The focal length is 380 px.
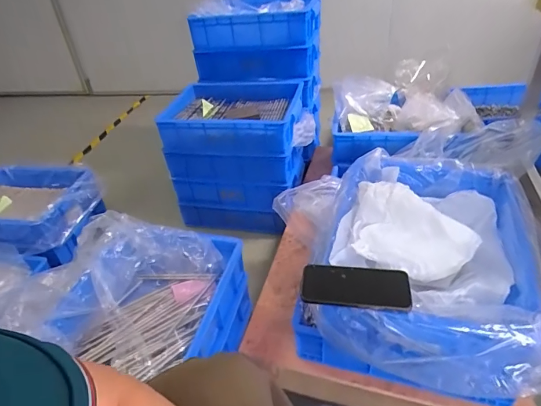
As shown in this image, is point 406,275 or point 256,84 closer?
point 406,275

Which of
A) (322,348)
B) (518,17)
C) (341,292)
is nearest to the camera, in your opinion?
(341,292)

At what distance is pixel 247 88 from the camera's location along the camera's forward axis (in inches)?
48.63

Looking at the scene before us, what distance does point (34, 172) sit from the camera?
1449 millimetres

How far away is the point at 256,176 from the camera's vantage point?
1.169 m

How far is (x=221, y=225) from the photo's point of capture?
51.18 inches

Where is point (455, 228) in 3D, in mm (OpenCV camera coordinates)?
(317, 43, 680)

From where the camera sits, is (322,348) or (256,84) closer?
(322,348)

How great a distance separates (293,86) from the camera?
1201 mm

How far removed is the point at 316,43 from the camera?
49.69 inches

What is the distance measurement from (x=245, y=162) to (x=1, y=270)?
0.852 meters

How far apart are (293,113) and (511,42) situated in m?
1.174

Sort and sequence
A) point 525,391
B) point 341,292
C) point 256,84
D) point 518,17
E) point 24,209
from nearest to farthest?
point 525,391 → point 341,292 → point 256,84 → point 24,209 → point 518,17

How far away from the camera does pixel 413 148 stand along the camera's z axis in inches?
40.90

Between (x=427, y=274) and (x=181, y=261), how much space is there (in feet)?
1.613

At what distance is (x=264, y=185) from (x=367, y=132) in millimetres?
339

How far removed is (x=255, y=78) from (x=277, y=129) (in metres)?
0.302

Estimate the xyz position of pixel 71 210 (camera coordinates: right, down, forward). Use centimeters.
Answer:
(-66.4, 2.6, 123.9)

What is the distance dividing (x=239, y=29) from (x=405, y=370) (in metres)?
1.080

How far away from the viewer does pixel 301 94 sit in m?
1.177

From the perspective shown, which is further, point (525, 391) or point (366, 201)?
point (366, 201)

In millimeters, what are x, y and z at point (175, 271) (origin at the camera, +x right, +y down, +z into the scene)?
(-210, 152, 840)

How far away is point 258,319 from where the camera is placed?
926mm
